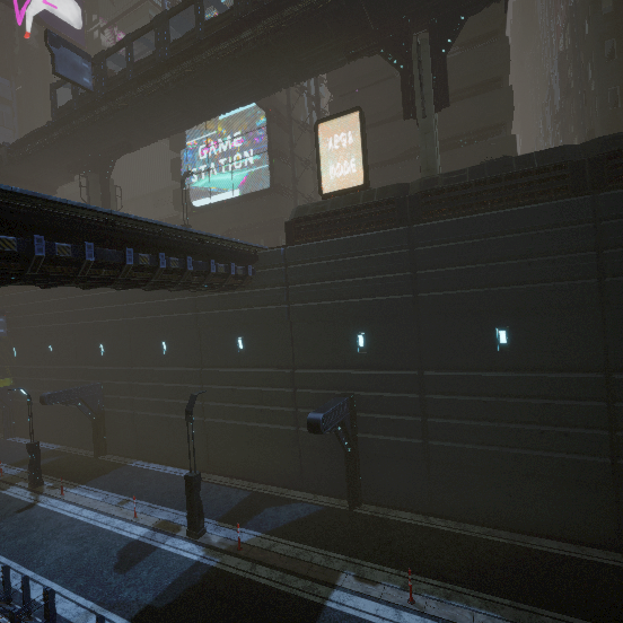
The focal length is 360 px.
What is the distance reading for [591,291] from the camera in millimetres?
12395

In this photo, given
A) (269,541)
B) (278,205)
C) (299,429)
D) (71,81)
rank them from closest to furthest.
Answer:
(269,541)
(299,429)
(71,81)
(278,205)

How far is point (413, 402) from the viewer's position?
15.1 m

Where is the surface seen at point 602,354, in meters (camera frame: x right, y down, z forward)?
(9.75, 1.45, 12.50)

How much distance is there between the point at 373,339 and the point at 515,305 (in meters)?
5.54

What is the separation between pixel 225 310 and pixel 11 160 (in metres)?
26.8

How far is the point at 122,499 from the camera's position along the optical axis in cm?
1776

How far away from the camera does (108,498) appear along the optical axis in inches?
707

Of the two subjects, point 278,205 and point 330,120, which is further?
point 278,205

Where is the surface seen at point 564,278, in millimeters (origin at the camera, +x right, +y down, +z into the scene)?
(8694, -1153, 12739)

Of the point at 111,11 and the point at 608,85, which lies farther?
the point at 111,11

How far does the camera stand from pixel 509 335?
44.8ft

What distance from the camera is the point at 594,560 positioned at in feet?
39.6

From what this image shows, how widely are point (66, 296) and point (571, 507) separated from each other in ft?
102

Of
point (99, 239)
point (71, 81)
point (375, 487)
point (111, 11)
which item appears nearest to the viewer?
point (99, 239)

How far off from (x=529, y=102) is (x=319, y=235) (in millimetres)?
67357

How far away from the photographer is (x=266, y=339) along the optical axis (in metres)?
18.4

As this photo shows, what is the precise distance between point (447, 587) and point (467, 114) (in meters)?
25.2

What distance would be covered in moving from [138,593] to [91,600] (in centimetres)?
140

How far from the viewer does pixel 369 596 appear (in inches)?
433

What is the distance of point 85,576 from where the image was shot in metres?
12.4

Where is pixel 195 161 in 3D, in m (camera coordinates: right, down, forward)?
(-10.85, -14.00, 33.38)

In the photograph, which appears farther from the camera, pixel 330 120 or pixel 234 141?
pixel 234 141
